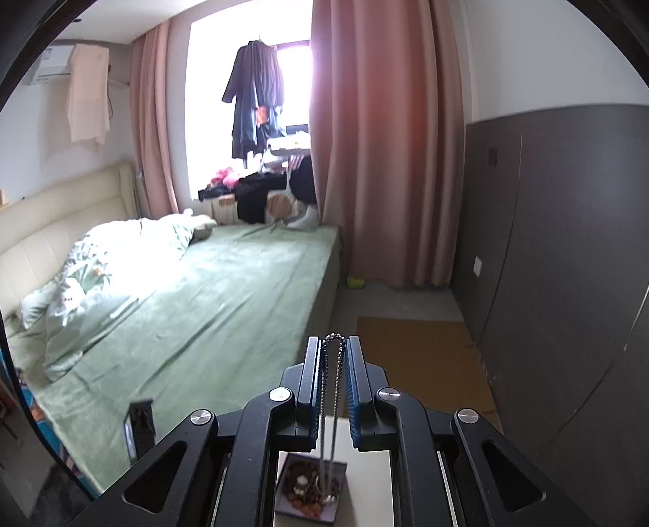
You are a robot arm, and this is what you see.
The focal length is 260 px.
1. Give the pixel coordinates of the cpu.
not in this picture
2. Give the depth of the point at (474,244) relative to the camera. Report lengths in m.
1.303 metres
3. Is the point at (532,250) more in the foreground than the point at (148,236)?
yes
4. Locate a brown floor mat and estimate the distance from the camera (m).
(420,351), 1.187 metres
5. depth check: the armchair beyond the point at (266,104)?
not visible
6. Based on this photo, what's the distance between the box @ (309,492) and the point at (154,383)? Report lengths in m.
0.480 metres
